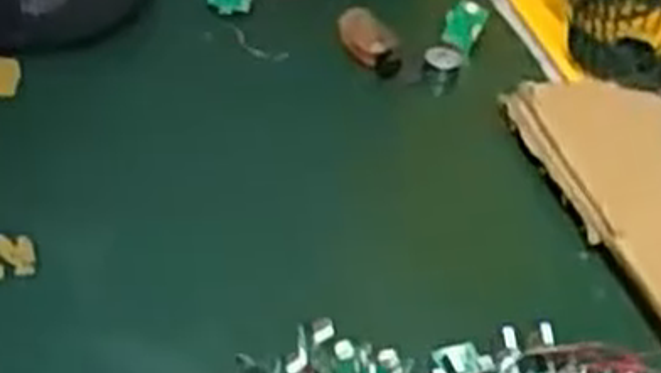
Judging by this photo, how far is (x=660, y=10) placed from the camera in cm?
89.4

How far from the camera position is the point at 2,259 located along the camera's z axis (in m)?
0.61

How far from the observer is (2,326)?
0.57 meters

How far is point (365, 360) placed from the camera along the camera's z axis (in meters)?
0.56

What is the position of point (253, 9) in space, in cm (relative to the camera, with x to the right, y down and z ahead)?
(-5.4, -12.4, 86.8)

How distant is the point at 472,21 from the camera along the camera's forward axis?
2.819ft

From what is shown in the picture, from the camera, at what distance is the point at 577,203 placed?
70.3 cm

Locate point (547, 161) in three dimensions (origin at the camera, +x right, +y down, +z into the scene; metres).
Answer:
(0.125, -0.015, 0.744)

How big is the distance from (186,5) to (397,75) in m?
0.16

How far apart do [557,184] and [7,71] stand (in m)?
0.34

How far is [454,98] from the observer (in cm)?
81.7

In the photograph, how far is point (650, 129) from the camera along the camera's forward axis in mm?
772

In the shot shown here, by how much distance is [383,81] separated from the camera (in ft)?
2.71

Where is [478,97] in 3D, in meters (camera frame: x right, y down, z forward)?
(0.094, -0.058, 0.817)
